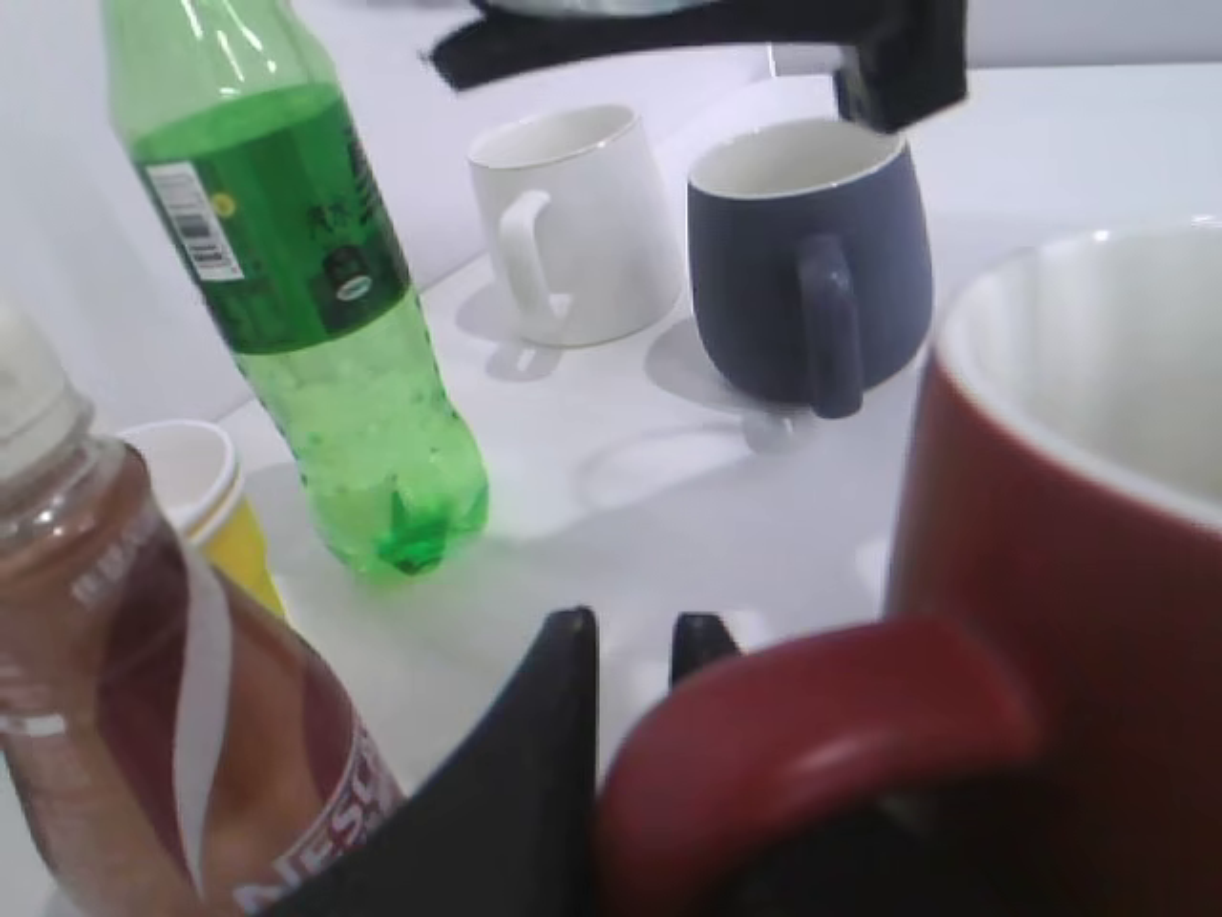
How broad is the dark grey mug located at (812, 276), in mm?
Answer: 83 millimeters
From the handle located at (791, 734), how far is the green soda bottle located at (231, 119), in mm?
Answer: 226 millimeters
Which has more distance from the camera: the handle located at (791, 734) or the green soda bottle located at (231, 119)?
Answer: the green soda bottle
